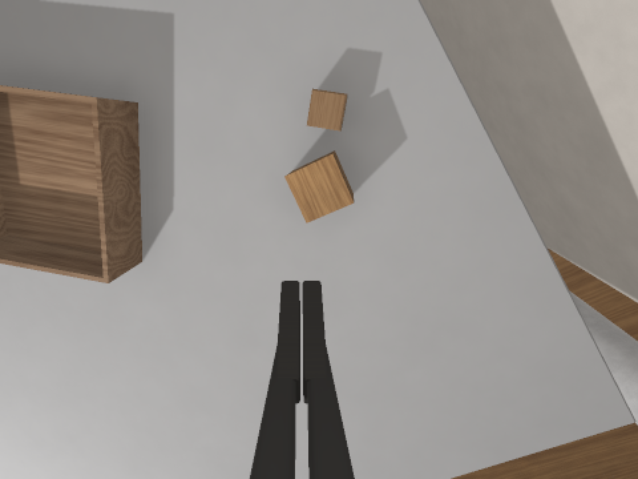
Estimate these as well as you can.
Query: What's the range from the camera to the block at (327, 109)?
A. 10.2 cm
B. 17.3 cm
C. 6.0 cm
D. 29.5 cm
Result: D
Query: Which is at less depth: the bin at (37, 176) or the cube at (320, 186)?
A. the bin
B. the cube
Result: B
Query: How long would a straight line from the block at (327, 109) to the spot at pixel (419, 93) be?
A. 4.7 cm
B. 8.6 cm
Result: B
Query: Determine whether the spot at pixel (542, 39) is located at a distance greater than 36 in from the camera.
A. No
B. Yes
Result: A
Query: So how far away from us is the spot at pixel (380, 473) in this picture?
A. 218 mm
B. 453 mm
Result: B
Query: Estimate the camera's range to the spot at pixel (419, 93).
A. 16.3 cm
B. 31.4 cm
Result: B
